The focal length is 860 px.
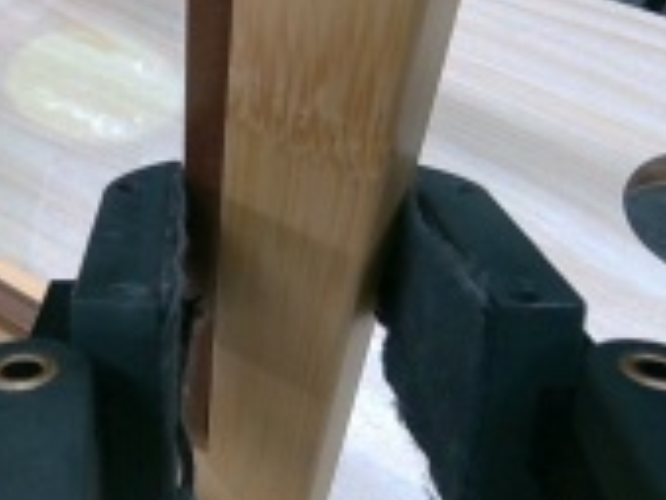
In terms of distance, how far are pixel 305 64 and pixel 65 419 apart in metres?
0.035

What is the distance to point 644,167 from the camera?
29.5cm

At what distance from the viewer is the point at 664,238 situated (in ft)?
0.924

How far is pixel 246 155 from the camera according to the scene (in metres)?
0.083

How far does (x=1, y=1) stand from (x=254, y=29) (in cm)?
29.5

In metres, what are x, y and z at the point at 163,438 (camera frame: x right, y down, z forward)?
(-0.015, 0.016, 0.075)

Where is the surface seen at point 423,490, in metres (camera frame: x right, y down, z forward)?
(0.022, 0.061, 0.231)

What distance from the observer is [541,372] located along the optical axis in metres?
0.076

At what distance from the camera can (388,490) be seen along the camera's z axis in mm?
230

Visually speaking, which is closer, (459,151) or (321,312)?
(321,312)

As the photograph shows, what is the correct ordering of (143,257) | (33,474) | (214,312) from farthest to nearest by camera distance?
1. (214,312)
2. (143,257)
3. (33,474)

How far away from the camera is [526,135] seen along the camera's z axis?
300 mm

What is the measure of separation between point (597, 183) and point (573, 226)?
0.066 ft

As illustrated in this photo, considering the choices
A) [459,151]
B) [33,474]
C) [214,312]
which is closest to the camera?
[33,474]

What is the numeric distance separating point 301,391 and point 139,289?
0.116 feet

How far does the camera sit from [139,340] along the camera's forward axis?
0.071 meters

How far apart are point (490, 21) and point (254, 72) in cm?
27.2

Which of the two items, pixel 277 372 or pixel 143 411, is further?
pixel 277 372

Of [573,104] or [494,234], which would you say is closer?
[494,234]

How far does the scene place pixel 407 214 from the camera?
91mm

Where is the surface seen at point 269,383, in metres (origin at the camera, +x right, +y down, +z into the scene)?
(-0.008, 0.016, 0.104)

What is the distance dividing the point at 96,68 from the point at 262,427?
0.230m

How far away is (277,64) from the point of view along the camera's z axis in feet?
0.244
